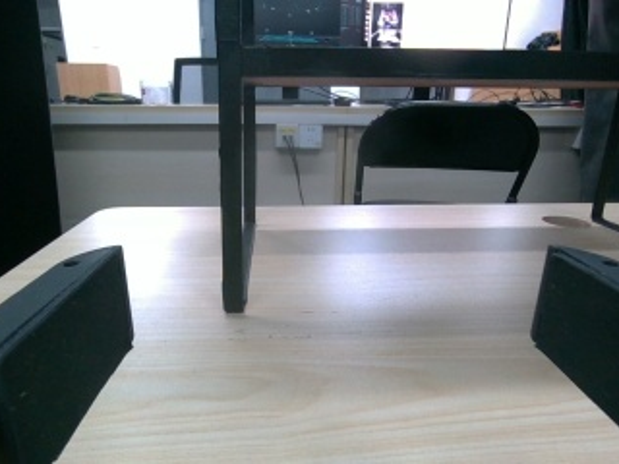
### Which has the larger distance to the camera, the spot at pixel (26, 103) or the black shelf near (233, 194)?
the spot at pixel (26, 103)

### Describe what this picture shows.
A light wooden table with a black-framed stand on it is seen between two dark gripper fingers, with a black chair and a cluttered ledge by bright windows behind.

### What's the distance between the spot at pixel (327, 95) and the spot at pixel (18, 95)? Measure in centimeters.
approximately 118.2 cm

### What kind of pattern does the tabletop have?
Light wood grain

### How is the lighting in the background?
Very bright, overexposed in places

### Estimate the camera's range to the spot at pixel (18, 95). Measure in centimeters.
approximately 110.7 cm

